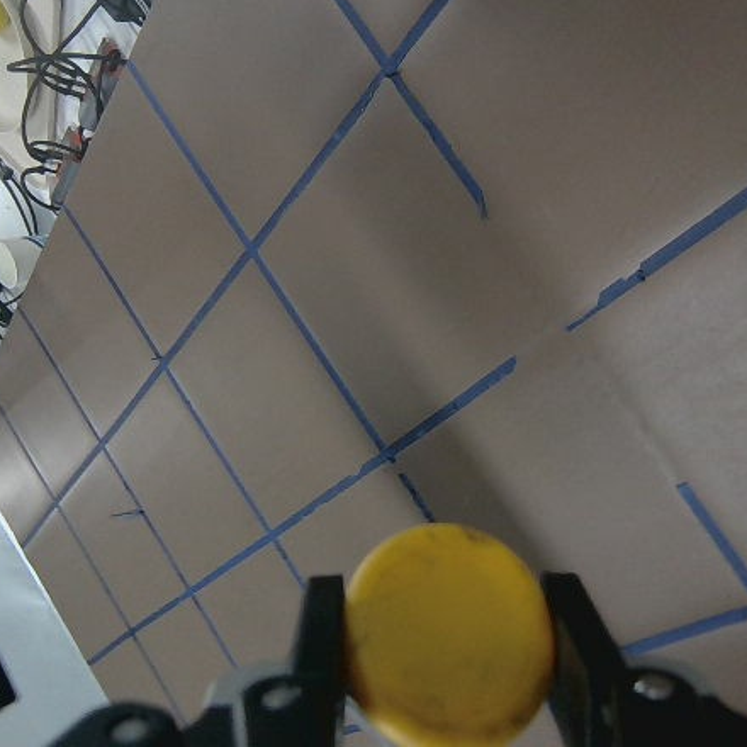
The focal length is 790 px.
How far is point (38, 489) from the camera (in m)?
1.29
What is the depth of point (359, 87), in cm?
62.8
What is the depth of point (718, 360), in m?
0.52
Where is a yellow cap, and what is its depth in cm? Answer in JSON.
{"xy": [450, 632], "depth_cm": 13.1}
